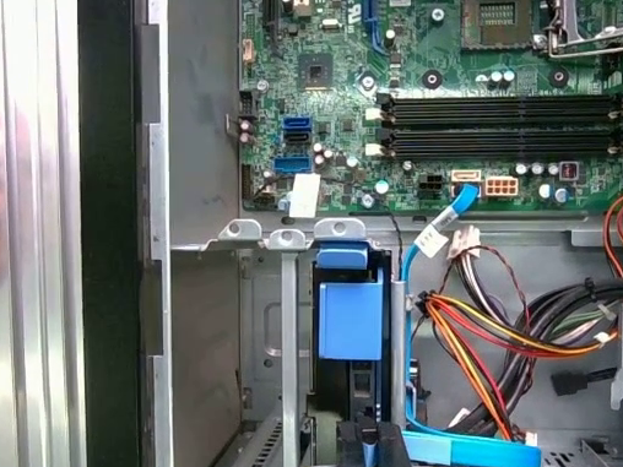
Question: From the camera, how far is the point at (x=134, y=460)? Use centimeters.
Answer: 15.7 cm.

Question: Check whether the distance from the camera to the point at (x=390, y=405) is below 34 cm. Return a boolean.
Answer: True

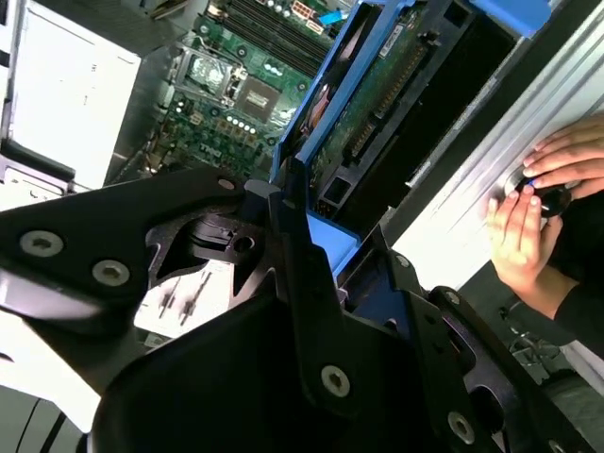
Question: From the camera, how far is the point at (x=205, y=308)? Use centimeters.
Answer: 63.2 cm.

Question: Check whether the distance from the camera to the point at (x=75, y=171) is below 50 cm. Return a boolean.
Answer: True

